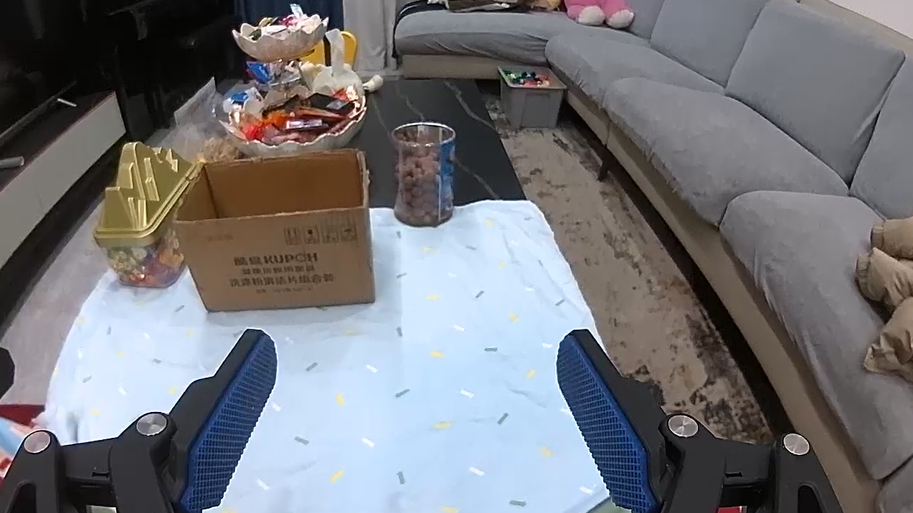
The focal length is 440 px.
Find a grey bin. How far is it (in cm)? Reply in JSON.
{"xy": [531, 107], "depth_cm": 190.7}
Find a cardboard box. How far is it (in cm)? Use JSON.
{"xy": [272, 233], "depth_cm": 48.3}
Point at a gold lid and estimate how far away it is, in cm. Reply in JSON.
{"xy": [153, 179], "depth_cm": 57.5}
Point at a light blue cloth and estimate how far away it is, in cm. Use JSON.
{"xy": [416, 434], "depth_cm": 41.1}
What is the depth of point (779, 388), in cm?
63.5
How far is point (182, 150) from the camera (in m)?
0.77
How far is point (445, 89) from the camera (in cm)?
125.1
